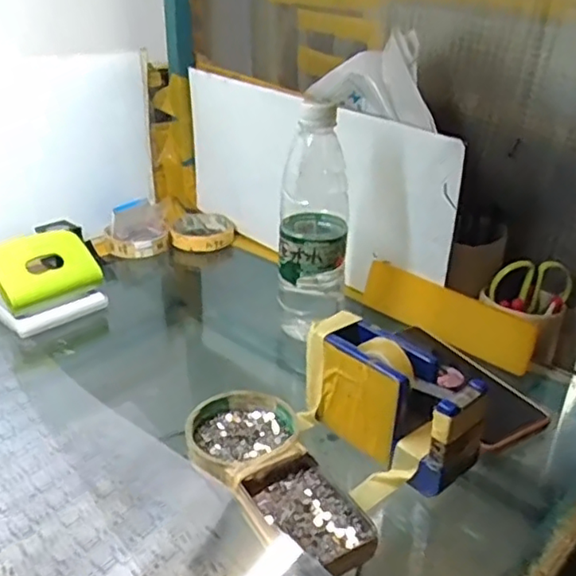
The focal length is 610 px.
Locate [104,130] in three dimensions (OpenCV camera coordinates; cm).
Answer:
(-24.0, -20.7, 80.1)

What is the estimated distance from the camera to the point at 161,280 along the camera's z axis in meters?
0.942

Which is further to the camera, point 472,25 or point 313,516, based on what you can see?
point 472,25

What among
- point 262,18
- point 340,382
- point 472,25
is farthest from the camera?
point 262,18

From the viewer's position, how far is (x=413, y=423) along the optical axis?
1.509 ft

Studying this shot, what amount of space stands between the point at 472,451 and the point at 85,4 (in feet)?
2.589

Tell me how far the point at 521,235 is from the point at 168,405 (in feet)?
2.089

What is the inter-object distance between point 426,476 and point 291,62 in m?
0.688

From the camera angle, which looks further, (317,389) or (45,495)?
(317,389)

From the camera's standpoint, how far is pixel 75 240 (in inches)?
26.08

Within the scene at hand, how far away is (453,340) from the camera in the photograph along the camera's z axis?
632 mm

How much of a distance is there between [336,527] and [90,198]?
0.577m

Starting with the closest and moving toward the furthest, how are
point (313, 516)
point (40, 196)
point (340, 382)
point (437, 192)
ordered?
point (313, 516) → point (340, 382) → point (437, 192) → point (40, 196)

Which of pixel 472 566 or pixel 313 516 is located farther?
pixel 472 566

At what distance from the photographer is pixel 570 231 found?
62.9 centimetres

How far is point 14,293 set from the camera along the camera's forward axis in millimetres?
603

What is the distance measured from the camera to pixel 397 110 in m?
0.681

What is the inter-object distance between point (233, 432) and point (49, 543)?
0.520 feet

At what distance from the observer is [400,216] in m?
0.637

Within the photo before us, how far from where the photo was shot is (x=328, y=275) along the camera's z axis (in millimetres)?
593

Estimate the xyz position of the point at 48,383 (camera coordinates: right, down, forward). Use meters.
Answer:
(-0.207, 0.083, 0.530)

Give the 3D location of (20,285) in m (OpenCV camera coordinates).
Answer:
(-0.265, -0.003, 0.607)

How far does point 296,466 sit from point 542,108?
44.0 cm
